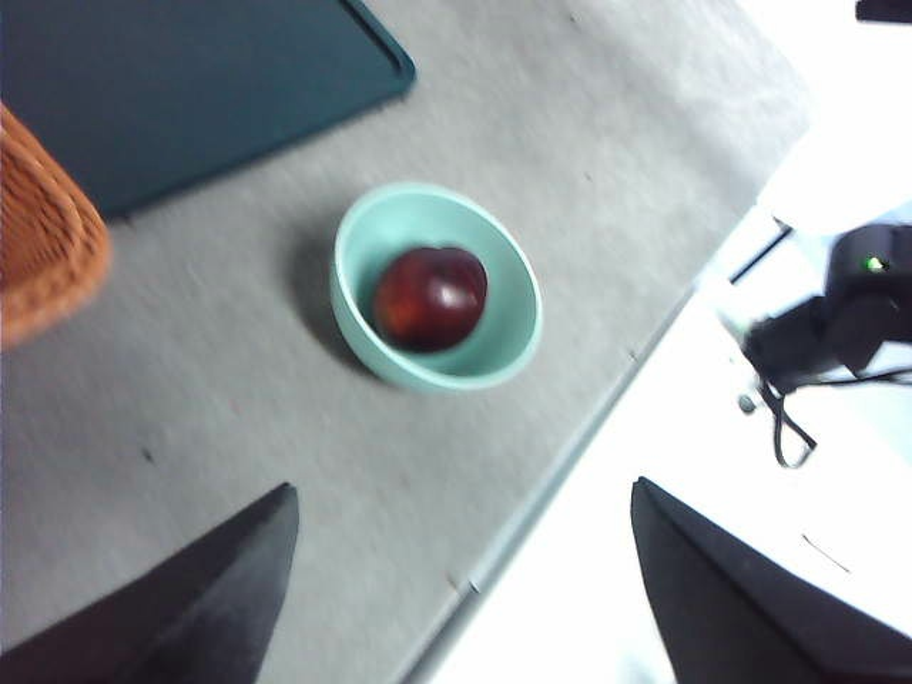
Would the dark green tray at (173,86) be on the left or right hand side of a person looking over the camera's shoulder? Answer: left
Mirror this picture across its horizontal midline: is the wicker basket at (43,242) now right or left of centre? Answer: left
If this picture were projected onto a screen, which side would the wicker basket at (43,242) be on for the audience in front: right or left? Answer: left
